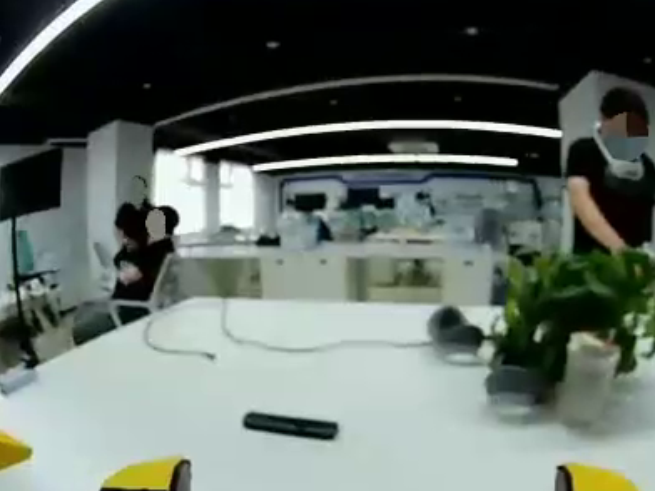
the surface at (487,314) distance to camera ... 1002 mm
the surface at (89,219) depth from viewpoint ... 3666 mm
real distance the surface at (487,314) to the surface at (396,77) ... 3122 mm
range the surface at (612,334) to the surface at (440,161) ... 5024 mm
